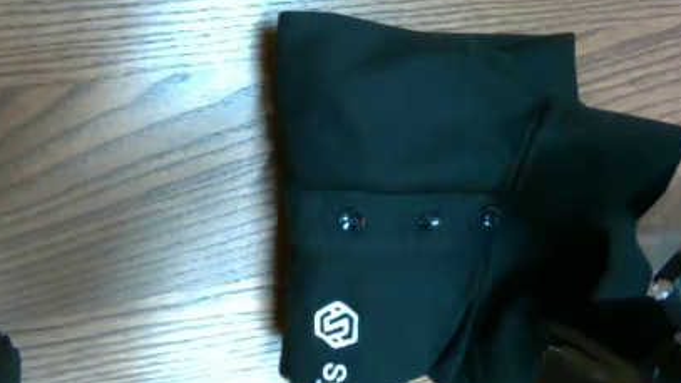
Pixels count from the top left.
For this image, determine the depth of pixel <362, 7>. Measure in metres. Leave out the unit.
0.298
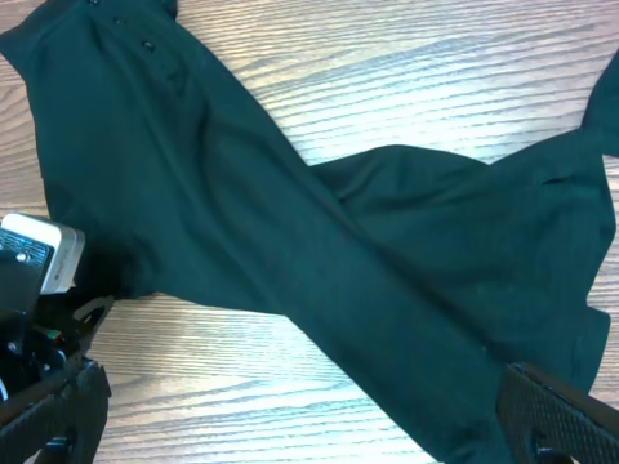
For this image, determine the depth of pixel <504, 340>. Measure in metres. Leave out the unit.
0.327
